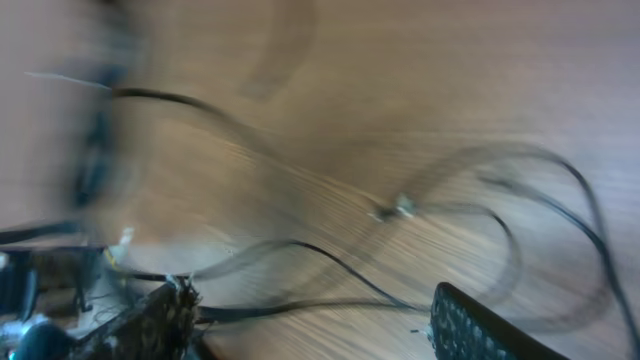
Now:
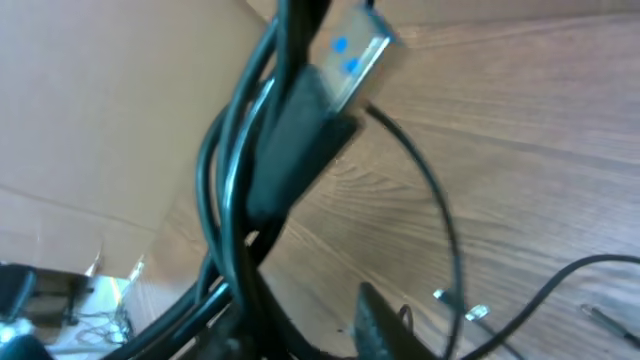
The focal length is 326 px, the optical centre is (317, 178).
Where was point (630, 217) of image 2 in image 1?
[527, 78]
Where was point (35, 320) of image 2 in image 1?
[50, 313]
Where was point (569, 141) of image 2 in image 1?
[479, 22]
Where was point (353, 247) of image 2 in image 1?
[311, 163]
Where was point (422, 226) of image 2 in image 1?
[366, 129]
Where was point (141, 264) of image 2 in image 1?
[129, 229]
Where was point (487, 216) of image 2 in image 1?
[418, 106]
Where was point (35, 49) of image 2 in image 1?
out of view
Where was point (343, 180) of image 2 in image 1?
[294, 105]
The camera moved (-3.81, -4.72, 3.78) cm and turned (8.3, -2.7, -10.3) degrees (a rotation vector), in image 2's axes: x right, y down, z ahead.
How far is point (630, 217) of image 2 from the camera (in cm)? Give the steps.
In image 1: (527, 78)
Lens distortion: small
With the camera's turn undone = (527, 78) rotated by (-8.3, 2.7, 10.3) degrees = (554, 165)
Shift in x = 554 - 630 = -76 px
Pixels from centre = 554 - 317 = 237 px
Depth = (focal length * move right - pixels from centre * move ahead) / shift = (326 * (-3.81) - 237 * 3.78) / (-76) = (-1242.06 - 895.86) / (-76) = -2137.92 / (-76) = 28.1 cm
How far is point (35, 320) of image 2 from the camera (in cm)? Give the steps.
In image 1: (50, 313)
Lens distortion: small
With the camera's turn undone = (50, 313) rotated by (-8.3, 2.7, 10.3) degrees = (35, 314)
Shift in y = 314 - 320 = -6 px, too small to triangulate
Estimated depth: about 332.3 cm
